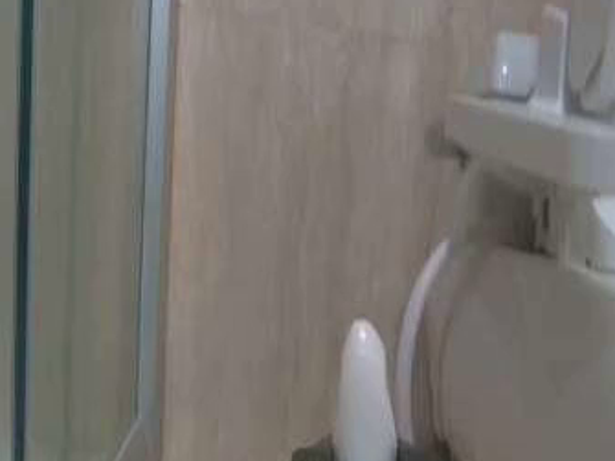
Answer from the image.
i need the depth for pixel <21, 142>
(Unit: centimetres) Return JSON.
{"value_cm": 41.2}
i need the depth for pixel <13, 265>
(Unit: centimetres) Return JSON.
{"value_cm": 40.8}
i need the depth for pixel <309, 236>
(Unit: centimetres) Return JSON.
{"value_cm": 78.0}
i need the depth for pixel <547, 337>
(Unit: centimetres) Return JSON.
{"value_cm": 47.6}
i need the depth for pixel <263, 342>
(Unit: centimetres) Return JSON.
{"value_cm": 77.9}
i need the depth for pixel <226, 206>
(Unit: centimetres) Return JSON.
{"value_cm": 77.6}
